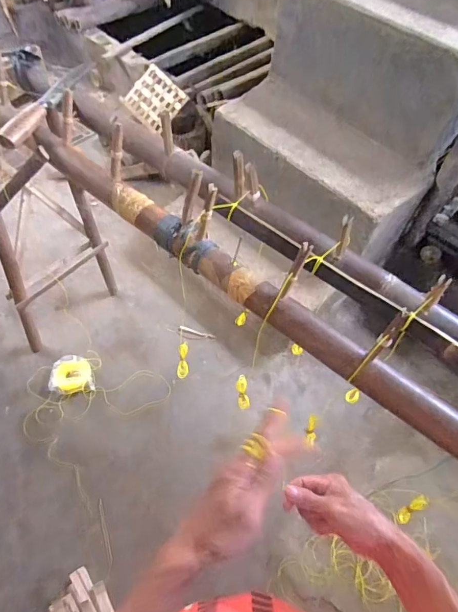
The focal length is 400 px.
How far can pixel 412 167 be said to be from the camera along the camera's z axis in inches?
57.39

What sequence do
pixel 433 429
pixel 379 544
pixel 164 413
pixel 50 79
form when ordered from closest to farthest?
pixel 379 544
pixel 433 429
pixel 50 79
pixel 164 413

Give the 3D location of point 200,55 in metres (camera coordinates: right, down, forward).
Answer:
(-0.162, -1.265, 2.318)

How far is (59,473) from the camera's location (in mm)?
1184

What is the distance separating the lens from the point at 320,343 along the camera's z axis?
57.2cm

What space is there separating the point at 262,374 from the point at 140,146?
3.089ft

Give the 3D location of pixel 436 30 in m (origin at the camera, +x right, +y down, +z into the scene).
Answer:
(0.562, -0.736, 1.284)

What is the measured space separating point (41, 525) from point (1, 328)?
0.77 metres

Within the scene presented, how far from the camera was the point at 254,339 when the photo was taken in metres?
1.52

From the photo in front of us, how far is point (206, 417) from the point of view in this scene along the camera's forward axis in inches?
55.06

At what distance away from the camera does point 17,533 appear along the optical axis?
1074 millimetres

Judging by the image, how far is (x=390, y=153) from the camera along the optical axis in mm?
1483

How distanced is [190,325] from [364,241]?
0.67 meters

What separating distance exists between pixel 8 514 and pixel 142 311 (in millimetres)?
833

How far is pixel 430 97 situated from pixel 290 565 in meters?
1.43

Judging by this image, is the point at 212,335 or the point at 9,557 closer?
the point at 9,557

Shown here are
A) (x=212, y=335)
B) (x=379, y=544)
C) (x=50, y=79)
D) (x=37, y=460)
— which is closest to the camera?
(x=379, y=544)

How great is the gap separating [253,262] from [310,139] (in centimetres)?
45.1

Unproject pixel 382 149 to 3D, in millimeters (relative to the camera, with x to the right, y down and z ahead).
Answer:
(507, -503, 1493)

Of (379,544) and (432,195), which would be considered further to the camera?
(432,195)

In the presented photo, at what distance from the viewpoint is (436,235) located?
152.1cm

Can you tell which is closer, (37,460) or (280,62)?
(37,460)

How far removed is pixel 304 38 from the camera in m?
1.48
